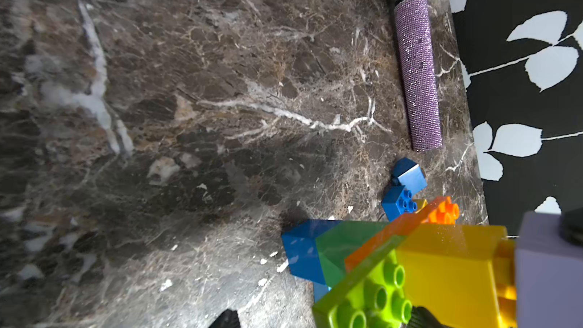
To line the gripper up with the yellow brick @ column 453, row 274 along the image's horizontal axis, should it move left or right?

Right

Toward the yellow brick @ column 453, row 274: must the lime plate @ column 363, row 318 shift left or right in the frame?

Right

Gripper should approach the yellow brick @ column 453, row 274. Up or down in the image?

Up

